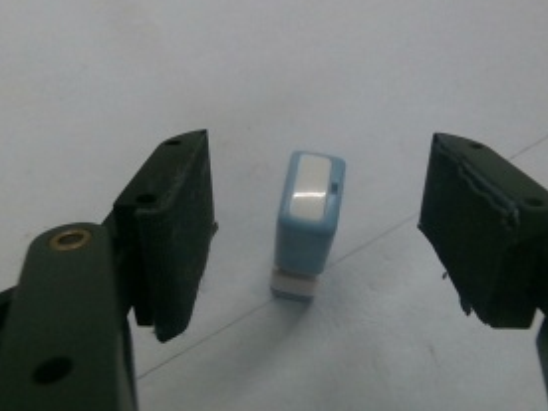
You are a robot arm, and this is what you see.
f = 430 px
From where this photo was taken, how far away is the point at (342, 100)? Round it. 7 in.
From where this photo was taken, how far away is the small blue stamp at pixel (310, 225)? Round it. 4 in.
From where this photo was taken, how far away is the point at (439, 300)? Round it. 6 in.
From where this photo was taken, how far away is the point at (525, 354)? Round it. 5 in.
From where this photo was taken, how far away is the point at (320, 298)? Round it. 6 in.
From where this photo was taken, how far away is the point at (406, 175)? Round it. 7 in.
